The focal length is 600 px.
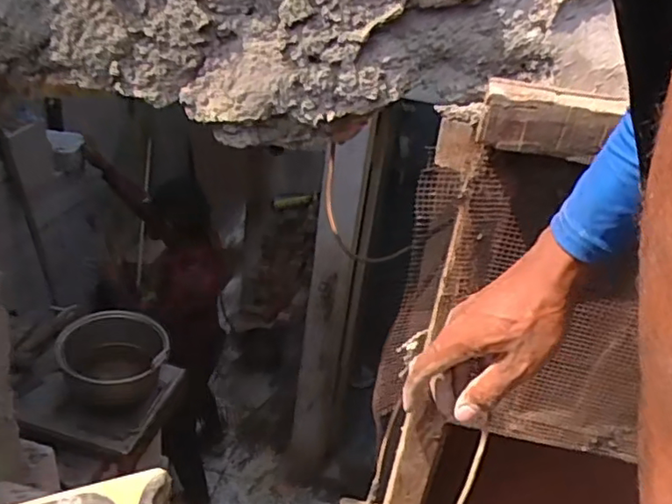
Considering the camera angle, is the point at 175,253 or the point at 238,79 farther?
the point at 175,253

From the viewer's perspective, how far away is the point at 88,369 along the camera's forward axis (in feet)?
5.296

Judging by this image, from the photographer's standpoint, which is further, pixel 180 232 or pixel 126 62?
pixel 180 232

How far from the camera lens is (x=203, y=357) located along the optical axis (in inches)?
81.81

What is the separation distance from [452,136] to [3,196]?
168.2 centimetres

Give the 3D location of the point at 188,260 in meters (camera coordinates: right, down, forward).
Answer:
(-0.522, 0.029, 2.123)

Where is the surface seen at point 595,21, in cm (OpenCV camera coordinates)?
(25.1, -22.3, 58.2)

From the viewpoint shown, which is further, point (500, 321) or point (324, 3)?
point (324, 3)

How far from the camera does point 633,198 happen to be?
38.9cm

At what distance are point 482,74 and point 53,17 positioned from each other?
0.480 m

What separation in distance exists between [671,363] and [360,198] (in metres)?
2.117

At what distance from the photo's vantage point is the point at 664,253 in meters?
0.238

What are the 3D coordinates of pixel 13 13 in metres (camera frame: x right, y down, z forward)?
(-0.364, -0.269, 0.680)

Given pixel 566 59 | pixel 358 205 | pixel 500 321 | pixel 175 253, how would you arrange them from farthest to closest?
pixel 358 205 → pixel 175 253 → pixel 566 59 → pixel 500 321

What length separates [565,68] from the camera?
594 mm

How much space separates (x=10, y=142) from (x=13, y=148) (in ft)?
0.088

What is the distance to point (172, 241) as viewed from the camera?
2128 mm

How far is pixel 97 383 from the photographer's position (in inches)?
54.67

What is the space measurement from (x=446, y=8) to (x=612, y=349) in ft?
1.397

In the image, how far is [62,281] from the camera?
2.110 meters

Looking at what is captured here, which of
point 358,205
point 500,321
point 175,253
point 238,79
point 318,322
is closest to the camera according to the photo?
point 500,321

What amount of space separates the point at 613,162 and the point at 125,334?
4.869ft

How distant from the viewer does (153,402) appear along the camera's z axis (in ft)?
5.188
